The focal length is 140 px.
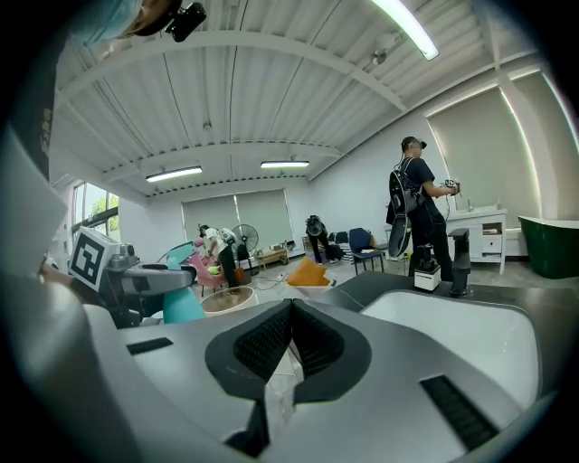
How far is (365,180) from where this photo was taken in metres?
2.990

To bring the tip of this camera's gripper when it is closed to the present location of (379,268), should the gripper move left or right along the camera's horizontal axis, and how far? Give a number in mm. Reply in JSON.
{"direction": "right", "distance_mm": 1652}

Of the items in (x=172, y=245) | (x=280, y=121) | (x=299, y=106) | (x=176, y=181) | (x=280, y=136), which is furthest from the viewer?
(x=172, y=245)

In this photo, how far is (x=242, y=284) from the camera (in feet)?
9.615

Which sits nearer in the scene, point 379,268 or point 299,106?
point 299,106

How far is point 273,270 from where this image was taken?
3737mm

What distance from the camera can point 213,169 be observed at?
306.7cm

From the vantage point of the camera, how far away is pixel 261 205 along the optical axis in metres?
4.511

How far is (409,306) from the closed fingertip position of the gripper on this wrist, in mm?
453

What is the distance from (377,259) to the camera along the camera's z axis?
101.68 inches

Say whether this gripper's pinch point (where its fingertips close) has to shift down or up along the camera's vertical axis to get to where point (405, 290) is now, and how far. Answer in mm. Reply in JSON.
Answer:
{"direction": "down", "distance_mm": 153}

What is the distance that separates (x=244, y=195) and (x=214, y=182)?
1045 millimetres

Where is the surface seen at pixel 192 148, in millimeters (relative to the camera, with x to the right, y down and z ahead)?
(-1900, -1597, 2038)

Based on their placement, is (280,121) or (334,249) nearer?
(280,121)

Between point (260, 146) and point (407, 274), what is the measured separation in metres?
3.544

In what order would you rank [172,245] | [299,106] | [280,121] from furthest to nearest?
[172,245] → [280,121] → [299,106]

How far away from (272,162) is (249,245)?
7.600ft

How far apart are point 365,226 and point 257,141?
319.9 centimetres

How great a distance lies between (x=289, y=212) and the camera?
4.829 m

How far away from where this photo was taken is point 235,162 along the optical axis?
305.7 centimetres

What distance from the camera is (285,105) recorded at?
1662 mm

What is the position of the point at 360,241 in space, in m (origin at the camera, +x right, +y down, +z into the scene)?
(1.211, 0.176, 2.233)

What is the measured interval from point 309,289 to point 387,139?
3287 millimetres

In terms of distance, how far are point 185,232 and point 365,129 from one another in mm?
5604

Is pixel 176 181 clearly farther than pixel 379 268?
Yes

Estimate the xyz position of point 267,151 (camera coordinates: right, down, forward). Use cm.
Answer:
(-50.2, -168.9, 259.7)

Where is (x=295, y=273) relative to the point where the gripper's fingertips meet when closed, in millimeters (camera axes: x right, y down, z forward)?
(65, 539, 1777)
